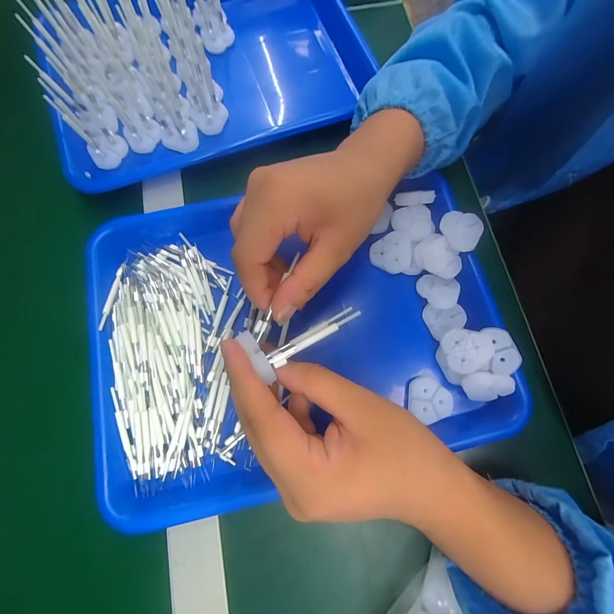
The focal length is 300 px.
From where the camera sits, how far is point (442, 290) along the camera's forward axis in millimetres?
264

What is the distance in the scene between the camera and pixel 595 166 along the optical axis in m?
0.22

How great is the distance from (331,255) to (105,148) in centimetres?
26.9

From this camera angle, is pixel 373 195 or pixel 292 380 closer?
pixel 292 380

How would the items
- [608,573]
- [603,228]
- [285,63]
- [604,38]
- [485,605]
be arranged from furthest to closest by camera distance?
[285,63] > [603,228] > [604,38] > [485,605] > [608,573]

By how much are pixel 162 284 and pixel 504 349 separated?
0.29 metres

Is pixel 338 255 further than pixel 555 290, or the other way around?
pixel 555 290

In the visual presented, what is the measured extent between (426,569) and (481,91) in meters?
0.38

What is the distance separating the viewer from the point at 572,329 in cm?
28.0

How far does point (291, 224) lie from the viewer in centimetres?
17.5

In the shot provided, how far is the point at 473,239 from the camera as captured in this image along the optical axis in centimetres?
25.7

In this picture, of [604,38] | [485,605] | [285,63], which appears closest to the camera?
[485,605]

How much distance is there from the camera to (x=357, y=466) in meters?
0.15

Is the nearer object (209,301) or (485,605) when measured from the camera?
(485,605)

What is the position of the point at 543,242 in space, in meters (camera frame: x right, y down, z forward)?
(0.230, -0.063, 0.292)

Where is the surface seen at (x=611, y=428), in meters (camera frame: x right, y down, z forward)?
(0.219, 0.087, 0.215)

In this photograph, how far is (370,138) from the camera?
0.22m

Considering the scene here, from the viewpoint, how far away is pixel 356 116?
0.27 metres

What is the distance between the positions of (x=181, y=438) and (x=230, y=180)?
26.2 cm

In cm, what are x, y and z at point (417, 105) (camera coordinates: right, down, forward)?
(8.3, -15.2, 22.5)

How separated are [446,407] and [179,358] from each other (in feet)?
0.74

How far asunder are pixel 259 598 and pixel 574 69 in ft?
1.52

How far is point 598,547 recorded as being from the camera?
0.16 m
